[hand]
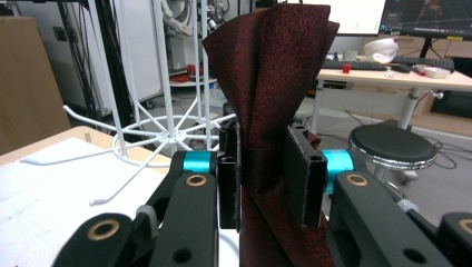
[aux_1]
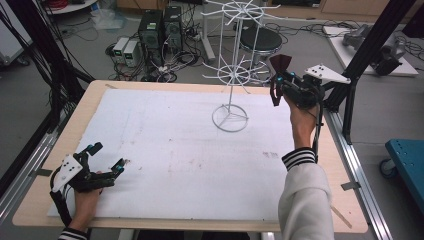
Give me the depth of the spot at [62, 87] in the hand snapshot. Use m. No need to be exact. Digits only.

2.2

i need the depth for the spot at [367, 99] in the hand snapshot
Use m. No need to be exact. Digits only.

1.7

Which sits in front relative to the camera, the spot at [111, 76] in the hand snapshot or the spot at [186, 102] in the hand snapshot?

spot at [111, 76] in the hand snapshot

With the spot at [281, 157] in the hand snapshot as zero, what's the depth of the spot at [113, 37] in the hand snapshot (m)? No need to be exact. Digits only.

1.1

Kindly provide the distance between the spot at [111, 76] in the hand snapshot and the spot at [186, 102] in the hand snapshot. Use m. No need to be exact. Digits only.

1.4

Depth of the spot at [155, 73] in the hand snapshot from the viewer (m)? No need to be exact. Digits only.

2.5

